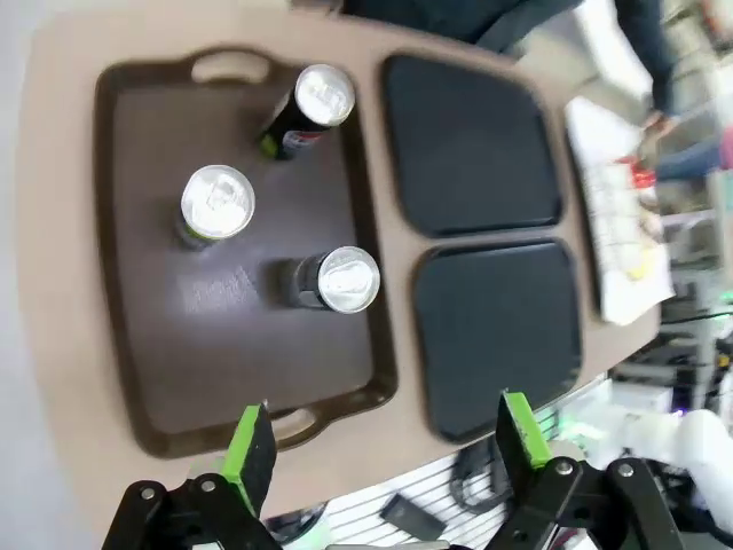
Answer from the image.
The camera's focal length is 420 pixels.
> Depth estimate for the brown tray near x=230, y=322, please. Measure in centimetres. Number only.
39.3
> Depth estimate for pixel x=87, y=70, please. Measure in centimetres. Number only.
31.9
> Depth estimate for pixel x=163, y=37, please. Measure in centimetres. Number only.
35.8
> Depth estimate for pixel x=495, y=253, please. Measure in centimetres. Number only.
57.0
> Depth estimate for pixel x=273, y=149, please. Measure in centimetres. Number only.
39.3
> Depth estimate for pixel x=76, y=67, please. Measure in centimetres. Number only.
31.2
